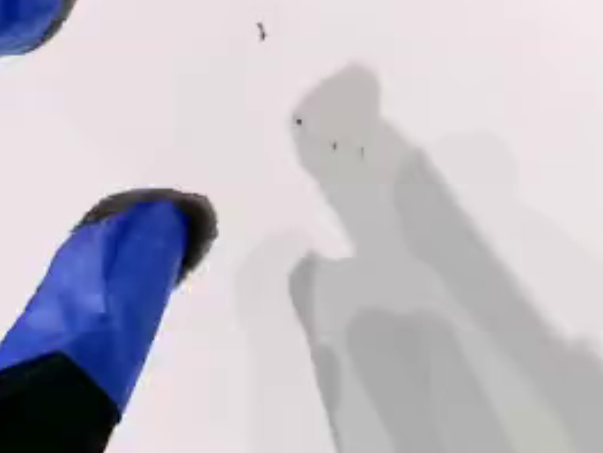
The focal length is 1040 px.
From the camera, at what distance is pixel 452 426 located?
5.13 inches

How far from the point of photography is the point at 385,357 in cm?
14.0

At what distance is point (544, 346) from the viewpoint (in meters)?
0.120

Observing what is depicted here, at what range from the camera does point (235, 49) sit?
17.3 centimetres

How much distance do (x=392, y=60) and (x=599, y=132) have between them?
0.117ft

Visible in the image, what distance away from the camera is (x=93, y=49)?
214mm

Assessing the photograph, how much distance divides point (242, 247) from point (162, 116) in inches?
1.44

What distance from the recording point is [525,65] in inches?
4.90

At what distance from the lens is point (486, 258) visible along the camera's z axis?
0.418 ft

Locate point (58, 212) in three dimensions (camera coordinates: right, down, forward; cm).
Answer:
(-5.1, -0.3, 21.9)

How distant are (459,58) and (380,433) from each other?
0.163ft

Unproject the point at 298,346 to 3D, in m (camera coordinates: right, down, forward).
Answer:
(-0.001, 0.017, 0.154)

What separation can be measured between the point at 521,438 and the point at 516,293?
0.053 feet

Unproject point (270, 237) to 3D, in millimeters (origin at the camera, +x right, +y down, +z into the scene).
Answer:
(-5, 2, 161)

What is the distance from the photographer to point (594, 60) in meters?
0.117

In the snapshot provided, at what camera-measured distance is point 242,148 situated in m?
0.169

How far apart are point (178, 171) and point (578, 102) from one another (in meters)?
0.084
